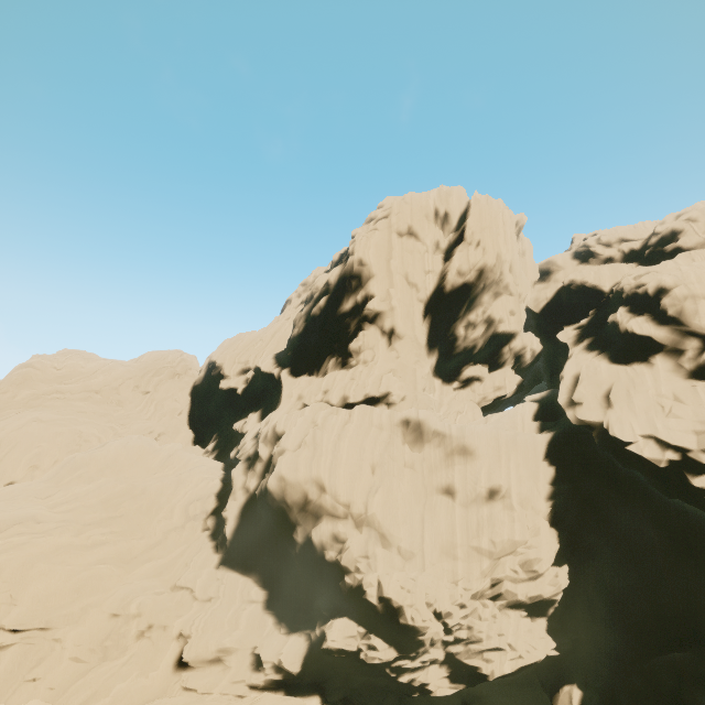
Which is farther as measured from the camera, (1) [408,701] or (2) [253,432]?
(2) [253,432]

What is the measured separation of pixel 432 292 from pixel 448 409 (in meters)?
11.2

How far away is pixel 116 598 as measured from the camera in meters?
22.8

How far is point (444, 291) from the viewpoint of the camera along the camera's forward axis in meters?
30.5

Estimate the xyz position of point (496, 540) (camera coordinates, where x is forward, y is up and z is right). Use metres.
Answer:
(20.53, -10.94, 8.37)

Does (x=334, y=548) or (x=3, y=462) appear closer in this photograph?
(x=334, y=548)

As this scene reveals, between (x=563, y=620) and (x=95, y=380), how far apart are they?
170 ft

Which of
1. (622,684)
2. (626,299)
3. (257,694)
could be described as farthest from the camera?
(626,299)

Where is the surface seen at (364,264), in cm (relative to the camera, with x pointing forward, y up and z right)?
(2903, 721, 95)

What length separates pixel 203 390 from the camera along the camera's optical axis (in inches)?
1896

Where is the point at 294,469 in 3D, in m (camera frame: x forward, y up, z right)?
(22.44, -7.47, -3.68)

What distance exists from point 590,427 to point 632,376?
4748 mm

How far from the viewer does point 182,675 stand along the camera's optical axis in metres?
21.6

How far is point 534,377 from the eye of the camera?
146 ft

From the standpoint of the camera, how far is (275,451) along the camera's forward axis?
2405 centimetres

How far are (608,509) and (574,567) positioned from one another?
3877mm

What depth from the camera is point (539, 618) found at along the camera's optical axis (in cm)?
1952

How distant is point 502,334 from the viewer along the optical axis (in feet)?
117

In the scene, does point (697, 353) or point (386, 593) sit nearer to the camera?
point (386, 593)

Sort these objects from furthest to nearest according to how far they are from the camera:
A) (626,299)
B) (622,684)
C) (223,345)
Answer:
(223,345) > (626,299) > (622,684)

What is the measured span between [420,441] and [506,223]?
22031 mm

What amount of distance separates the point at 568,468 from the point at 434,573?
11.3 m

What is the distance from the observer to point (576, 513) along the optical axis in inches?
838
